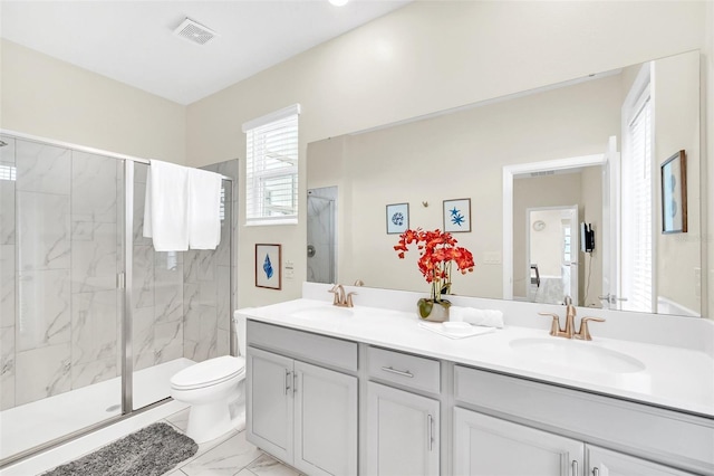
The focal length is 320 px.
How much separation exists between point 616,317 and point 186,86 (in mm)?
3529

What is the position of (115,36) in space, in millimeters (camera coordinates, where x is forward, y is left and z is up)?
(2262, 1684, 1404)

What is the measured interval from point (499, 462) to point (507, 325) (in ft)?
2.08

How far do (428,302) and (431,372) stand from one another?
0.49 m

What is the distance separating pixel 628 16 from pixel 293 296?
2395mm

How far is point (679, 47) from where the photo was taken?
4.20 feet

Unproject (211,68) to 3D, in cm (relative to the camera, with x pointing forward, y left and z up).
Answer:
(267, 120, 139)

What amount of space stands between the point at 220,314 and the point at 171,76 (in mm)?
2128

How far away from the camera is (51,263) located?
2463 mm

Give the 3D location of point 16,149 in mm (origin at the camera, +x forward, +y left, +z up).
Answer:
(2258, 2373, 617)

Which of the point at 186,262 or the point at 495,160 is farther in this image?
the point at 186,262

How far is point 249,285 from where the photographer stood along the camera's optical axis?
9.15 feet

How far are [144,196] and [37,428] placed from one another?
5.43 feet

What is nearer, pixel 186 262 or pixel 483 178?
pixel 483 178

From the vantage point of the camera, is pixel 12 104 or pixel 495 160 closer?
pixel 495 160

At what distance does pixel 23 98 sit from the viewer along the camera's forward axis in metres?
2.33

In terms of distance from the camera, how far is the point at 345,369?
1.47m

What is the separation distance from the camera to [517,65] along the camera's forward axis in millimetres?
1612

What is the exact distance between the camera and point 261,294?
2697mm

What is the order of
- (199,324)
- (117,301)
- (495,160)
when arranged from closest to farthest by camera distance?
1. (495,160)
2. (117,301)
3. (199,324)

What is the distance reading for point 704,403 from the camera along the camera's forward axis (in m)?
0.81

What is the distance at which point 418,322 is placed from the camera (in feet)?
5.42

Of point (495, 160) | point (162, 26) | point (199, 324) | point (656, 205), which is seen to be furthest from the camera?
point (199, 324)
